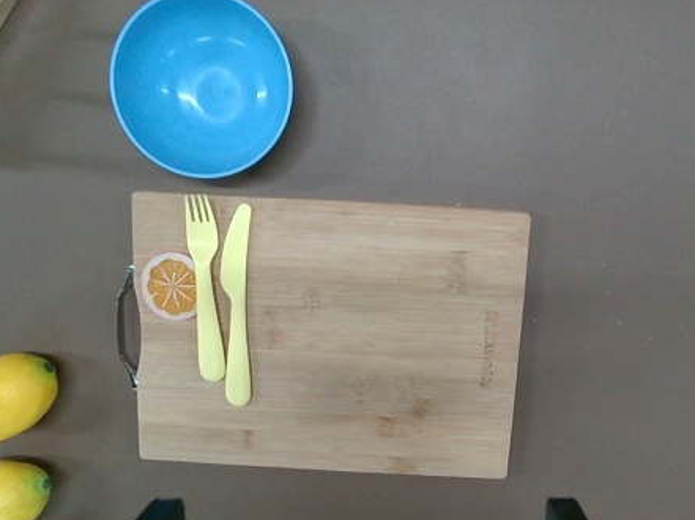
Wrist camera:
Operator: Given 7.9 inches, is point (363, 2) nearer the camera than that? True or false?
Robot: false
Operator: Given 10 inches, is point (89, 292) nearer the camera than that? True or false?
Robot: false
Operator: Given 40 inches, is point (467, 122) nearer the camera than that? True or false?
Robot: true
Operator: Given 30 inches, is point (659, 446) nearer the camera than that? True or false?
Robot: true
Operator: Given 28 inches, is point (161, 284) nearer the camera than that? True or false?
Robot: true
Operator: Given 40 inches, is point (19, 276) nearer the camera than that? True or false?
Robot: true
